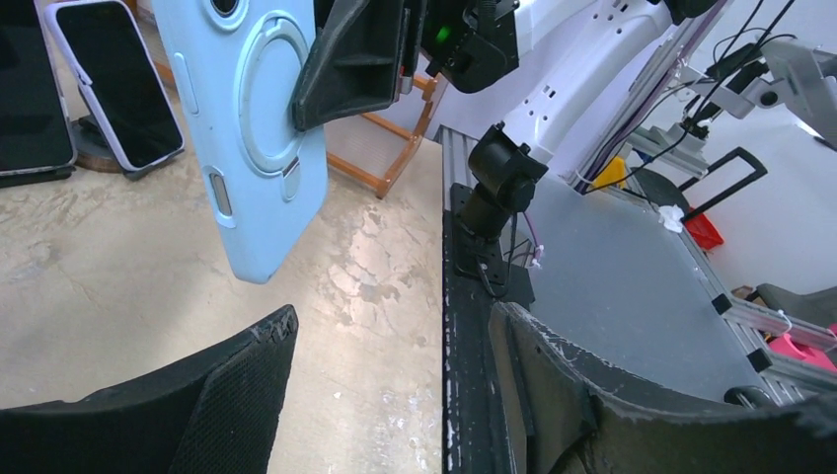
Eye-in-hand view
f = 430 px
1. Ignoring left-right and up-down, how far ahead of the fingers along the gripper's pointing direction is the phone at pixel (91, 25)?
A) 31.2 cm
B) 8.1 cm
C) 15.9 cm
A
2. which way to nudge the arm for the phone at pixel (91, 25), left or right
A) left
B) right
A
